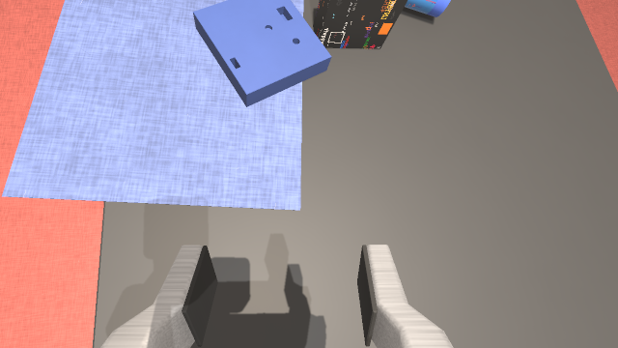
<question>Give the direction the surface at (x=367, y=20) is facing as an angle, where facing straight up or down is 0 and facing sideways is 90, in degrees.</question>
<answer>90</answer>
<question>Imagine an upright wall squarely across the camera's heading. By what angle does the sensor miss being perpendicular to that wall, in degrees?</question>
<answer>21</answer>
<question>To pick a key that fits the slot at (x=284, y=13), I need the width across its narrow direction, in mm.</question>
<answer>11</answer>
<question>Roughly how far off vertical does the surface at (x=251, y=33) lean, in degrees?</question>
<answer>90</answer>
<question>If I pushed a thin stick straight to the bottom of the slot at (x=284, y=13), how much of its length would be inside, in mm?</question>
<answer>13</answer>
